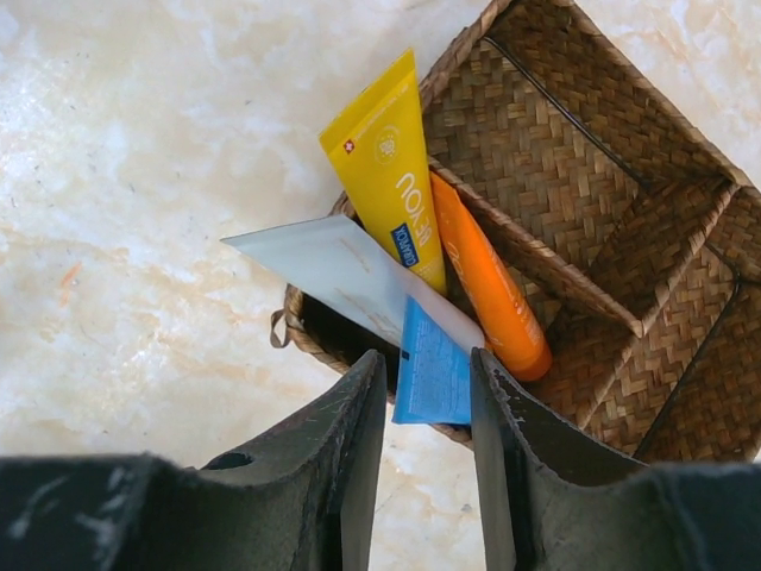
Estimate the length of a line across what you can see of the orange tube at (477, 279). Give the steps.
Actual span ≈ 2.3 cm
Opposite edges: (463, 287), (503, 265)
Span in pixels = √((503 - 463)² + (287 - 265)²) = 46 px
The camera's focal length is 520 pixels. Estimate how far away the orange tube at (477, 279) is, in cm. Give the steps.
Depth = focal length × actual span / span in pixels = 520 × 2.3 / 46 = 26.0 cm
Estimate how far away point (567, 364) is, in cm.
29.3
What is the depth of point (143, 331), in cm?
26.4
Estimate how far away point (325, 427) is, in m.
0.088
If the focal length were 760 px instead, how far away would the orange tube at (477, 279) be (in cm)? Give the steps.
Depth = focal length × actual span / span in pixels = 760 × 2.3 / 46 = 38.0 cm
